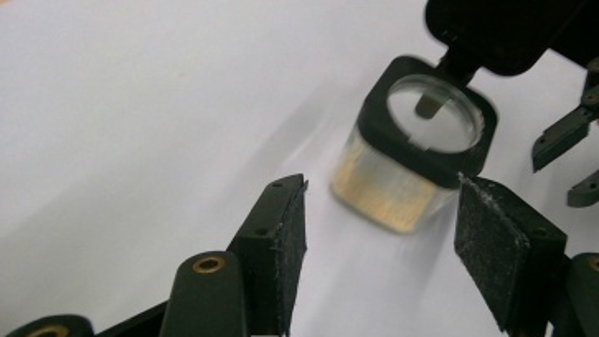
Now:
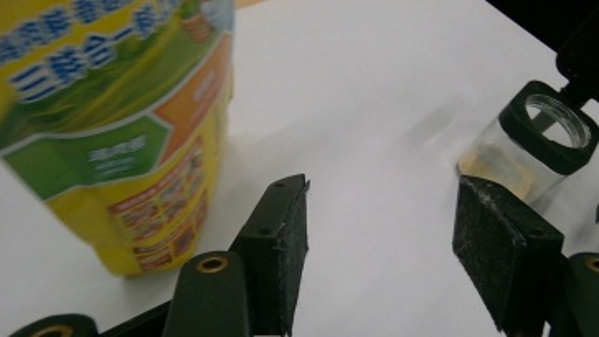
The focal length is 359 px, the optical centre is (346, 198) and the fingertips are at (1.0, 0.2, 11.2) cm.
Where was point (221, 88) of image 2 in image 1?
out of view
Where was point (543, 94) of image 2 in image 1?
[416, 74]
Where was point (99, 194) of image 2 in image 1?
out of view
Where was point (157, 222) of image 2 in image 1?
out of view
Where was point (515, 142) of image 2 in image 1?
[385, 156]
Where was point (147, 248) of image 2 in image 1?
out of view
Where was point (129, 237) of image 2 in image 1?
out of view
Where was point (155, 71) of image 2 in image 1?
out of view
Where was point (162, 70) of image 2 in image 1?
out of view
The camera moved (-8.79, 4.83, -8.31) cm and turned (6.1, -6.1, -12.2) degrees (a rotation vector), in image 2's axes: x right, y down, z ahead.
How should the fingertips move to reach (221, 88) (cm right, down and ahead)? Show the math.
Same point in image 1: out of view, so can't triangulate
Depth ≈ 17.0 cm
Right of the camera = (x - centre x) * depth / focal length = (221 - 346) * 17.0 / 359 = -5.9 cm
Down from the camera = (y - centre y) * depth / focal length = (88 - 198) * 17.0 / 359 = -5.2 cm
From the fingertips = (right, down, depth) - fingertips = (-5.9, -5.2, 17.0) - (1.0, 0.2, 11.2) = (-6.9, -5.4, 5.8) cm
Would closing now pinch that exact spot? no
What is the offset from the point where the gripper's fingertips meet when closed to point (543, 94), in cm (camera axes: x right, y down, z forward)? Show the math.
Same point in image 1: (416, 74)
Lens distortion: small
With the camera's turn undone = (416, 74) rotated by (-6.1, 6.1, 12.2) degrees = (475, 134)
Shift in x = 475 - 543 = -68 px
Pixels from centre = 475 - 346 = 129 px
Depth = (focal length * move right - pixels from centre * move ahead) / shift = (359 * (-8.79) - 129 * (-8.31)) / (-68) = (-3155.61 - (-1071.99)) / (-68) = -2083.62 / (-68) = 30.6 cm
Right of the camera ≈ 16.9 cm
Down from the camera ≈ -8.9 cm
From the fingertips = (right, down, depth) - fingertips = (16.9, -8.9, 30.6) - (1.0, 0.2, 11.2) = (15.9, -9.1, 19.4) cm
Would closing now pinch that exact spot? no
